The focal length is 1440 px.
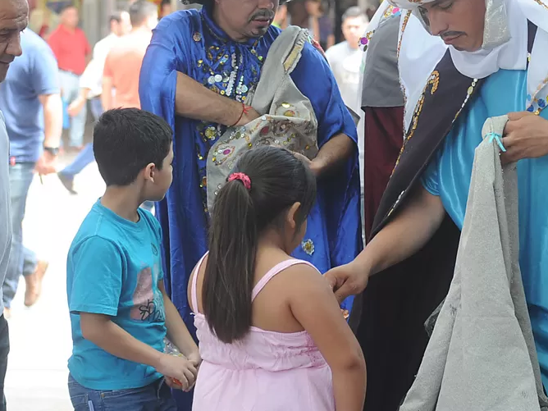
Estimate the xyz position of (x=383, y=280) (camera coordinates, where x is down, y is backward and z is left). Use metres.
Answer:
(0.19, -3.57, -0.27)

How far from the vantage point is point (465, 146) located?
3.40 m

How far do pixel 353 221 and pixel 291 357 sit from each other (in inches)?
48.0

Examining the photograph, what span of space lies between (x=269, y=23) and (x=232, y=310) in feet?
4.56

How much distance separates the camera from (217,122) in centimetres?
437

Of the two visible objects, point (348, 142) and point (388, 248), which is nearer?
point (388, 248)

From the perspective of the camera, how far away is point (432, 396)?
320 cm

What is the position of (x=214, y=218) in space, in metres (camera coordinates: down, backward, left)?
(0.03, -3.36, 0.14)

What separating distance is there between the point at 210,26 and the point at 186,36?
0.09 metres

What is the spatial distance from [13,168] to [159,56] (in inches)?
167

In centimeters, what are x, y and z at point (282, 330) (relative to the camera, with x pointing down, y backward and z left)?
(28, -329, -2)

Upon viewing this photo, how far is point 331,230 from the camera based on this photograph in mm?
4496

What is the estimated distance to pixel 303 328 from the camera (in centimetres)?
329

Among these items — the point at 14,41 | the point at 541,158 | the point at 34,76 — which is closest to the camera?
the point at 541,158

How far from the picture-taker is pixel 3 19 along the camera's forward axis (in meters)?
3.76

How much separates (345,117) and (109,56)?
8365 millimetres

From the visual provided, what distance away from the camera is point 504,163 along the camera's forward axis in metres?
3.17

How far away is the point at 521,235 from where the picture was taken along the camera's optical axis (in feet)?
10.7

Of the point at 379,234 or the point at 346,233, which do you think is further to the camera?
the point at 346,233

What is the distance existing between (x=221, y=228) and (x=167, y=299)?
80 cm

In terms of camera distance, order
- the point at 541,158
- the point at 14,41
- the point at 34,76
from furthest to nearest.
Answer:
the point at 34,76, the point at 14,41, the point at 541,158

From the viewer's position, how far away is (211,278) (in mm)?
3325

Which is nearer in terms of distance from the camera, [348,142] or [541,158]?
[541,158]
